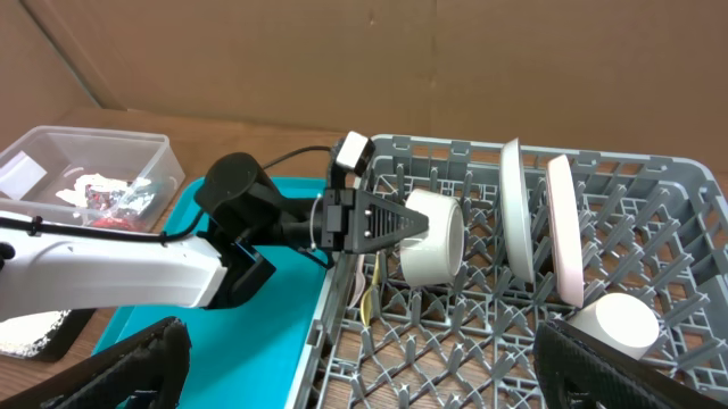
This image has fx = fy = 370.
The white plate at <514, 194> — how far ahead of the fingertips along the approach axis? 0.291 meters.
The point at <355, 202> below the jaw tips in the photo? No.
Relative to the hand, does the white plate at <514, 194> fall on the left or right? Right for the white plate at <514, 194>.
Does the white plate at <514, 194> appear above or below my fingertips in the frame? In the frame, the white plate at <514, 194> is above the fingertips.
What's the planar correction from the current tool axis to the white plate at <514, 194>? Move 0.162 meters to the right and 0.083 meters down.
